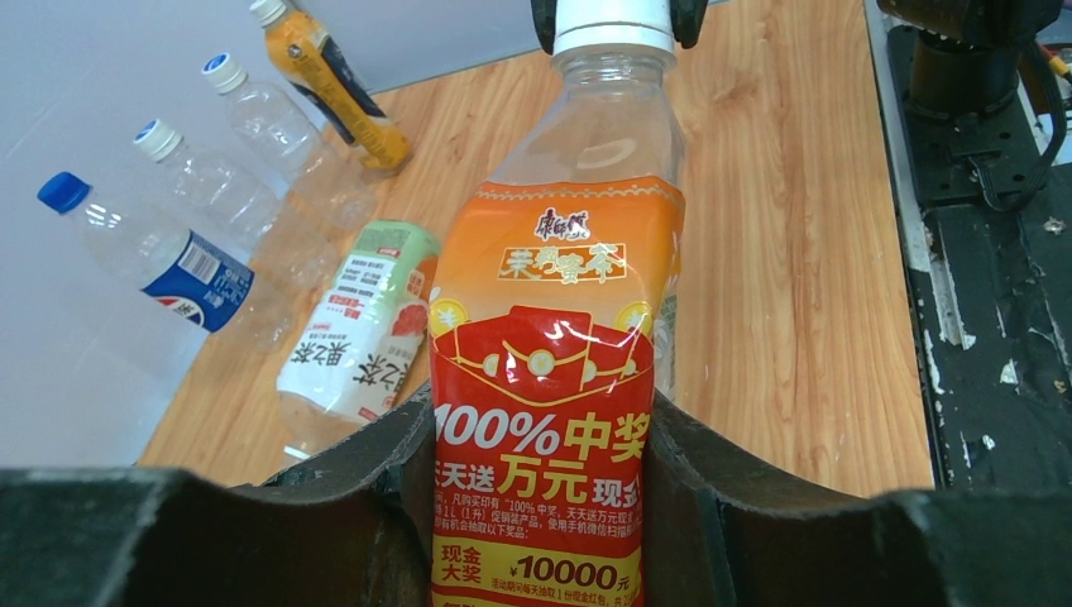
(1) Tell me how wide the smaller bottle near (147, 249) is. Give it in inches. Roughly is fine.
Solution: approximately 3 in
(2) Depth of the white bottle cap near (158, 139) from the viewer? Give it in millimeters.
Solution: approximately 465 mm
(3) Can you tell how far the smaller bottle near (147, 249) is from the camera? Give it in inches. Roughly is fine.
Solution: approximately 18 in
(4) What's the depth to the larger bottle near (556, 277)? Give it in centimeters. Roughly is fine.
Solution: approximately 10 cm
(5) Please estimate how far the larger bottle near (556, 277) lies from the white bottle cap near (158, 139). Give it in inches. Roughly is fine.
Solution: approximately 20 in
